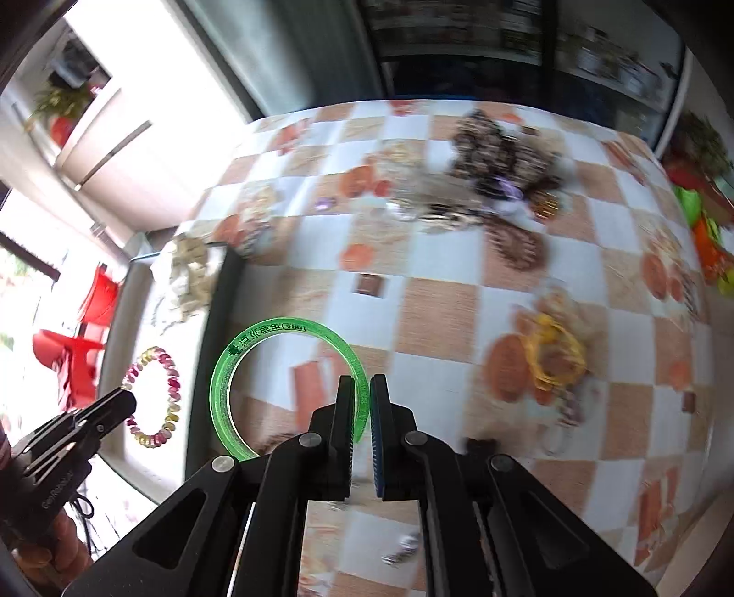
[request] Work out how far the surface at (554, 393) is from the camera's viewpoint. In inches, please.
[reply] 6.9
[request] Need depth of the surface at (341, 98) from the camera. In inches, please.
[reply] 18.6
[request] Relative to the camera, is the surface at (434, 95) nearer than the surface at (530, 491)?
[reply] no
[request] What's the depth of the surface at (380, 444) in this frame? In inches, please.
[reply] 3.1
[request] How far away from the viewer does the surface at (313, 90) sit? In inches, please.
[reply] 15.4
[request] Say the depth of the surface at (551, 250). In inches, please.
[reply] 8.4
